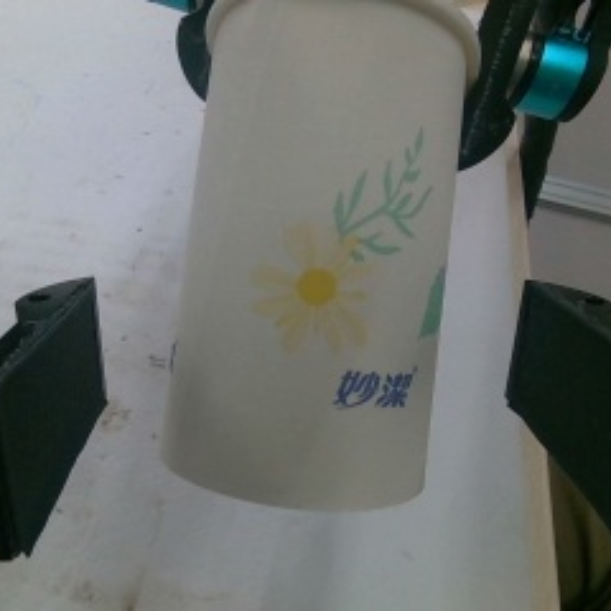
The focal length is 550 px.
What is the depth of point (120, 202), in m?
0.31
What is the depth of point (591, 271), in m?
1.00
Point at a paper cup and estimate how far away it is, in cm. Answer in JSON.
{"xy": [296, 428], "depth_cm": 7.5}
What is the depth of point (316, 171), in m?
0.07
